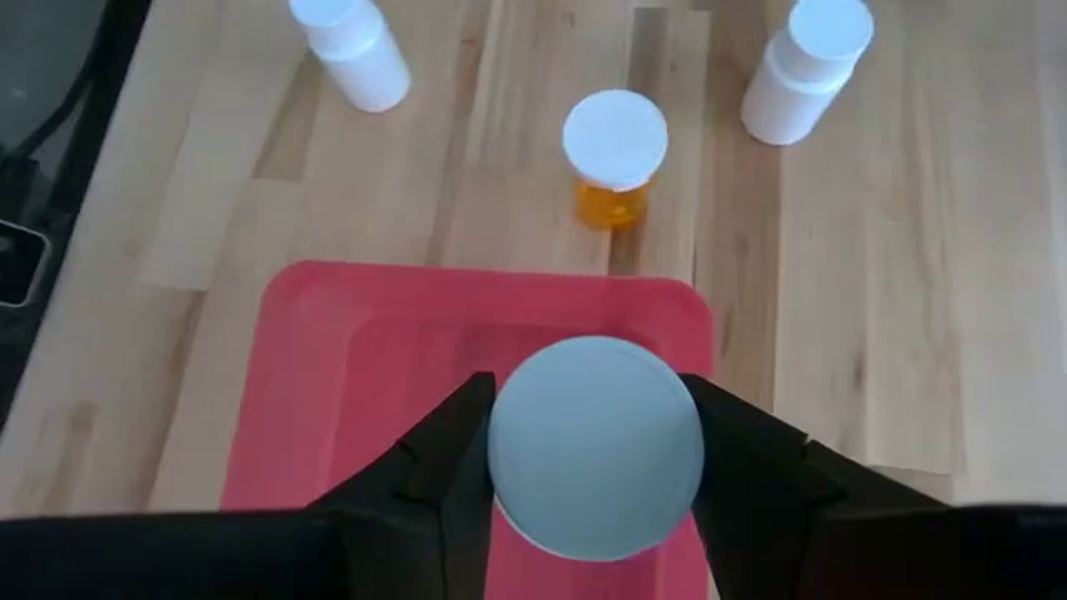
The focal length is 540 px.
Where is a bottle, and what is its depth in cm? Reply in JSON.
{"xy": [617, 124], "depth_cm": 23.7}
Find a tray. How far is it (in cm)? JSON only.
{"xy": [375, 334], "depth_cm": 28.9}
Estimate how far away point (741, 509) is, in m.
0.074
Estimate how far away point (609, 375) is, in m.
0.087
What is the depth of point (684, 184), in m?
0.299
